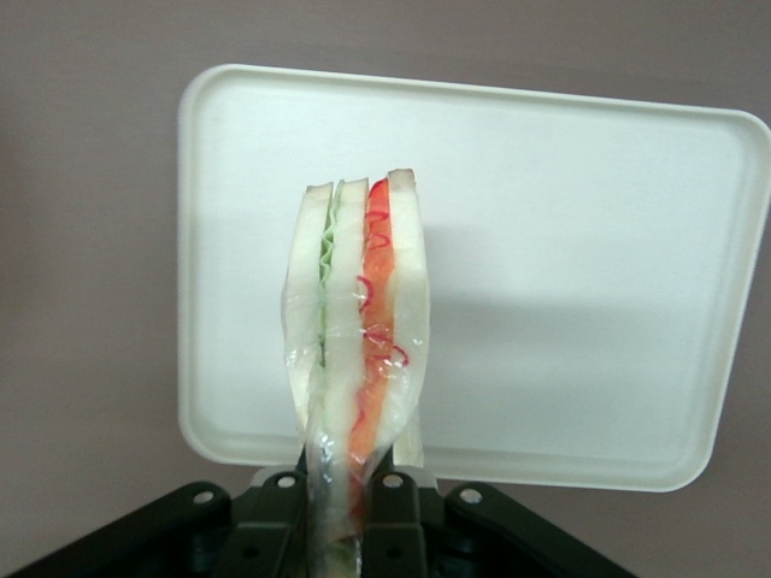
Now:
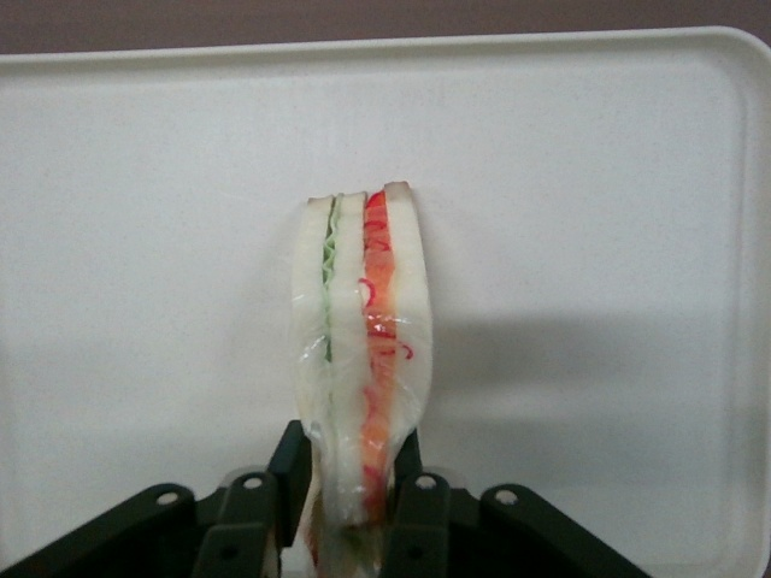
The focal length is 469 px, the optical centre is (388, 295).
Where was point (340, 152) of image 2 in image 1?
[472, 161]
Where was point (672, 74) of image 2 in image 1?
[704, 136]
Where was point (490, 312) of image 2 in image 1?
[556, 283]
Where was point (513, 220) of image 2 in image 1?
[582, 223]
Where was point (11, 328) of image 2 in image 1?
[220, 256]
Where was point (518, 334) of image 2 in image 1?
[572, 300]
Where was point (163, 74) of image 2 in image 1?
[355, 88]
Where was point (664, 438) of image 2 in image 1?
[656, 380]
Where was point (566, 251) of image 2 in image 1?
[614, 248]
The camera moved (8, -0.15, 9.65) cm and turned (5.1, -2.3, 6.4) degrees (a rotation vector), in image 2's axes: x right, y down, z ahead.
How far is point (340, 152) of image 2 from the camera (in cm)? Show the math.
Match in image 1: (472, 161)
Lens distortion: small
Without the rotation = (472, 161) rotated by (-5.1, 2.3, -6.4) degrees = (476, 195)
Disparity in x = 476 - 340 = 136 px
Pixels from centre = 476 - 388 = 88 px
Depth = (focal length * move right - pixels from centre * move ahead) / disparity = (469 * 8 - 88 * 9.65) / 136 = (3752 - 849.2) / 136 = 2902.8 / 136 = 21.3 cm
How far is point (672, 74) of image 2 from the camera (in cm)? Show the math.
Match in image 1: (704, 136)
Lens distortion: small
Without the rotation = (704, 136) rotated by (-5.1, 2.3, -6.4) degrees = (705, 143)
Disparity in y = 143 - 74 = 69 px
Pixels from centre = 143 - 295 = -152 px
Depth = (focal length * move down - pixels from centre * move ahead) / disparity = (469 * (-0.15) - (-152) * 9.65) / 69 = (-70.35 - (-1466.8)) / 69 = 1396.45 / 69 = 20.2 cm
